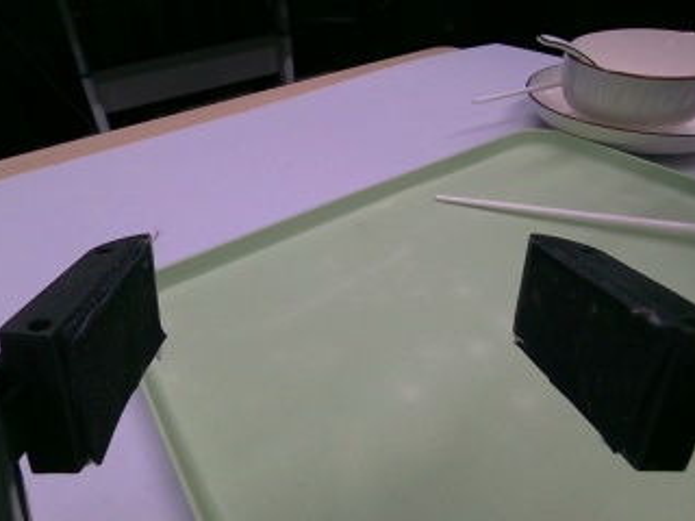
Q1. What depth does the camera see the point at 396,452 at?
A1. Approx. 201 millimeters

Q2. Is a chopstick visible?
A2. Yep

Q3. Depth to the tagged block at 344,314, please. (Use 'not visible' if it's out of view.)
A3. not visible

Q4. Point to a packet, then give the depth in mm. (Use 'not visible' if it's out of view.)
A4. not visible

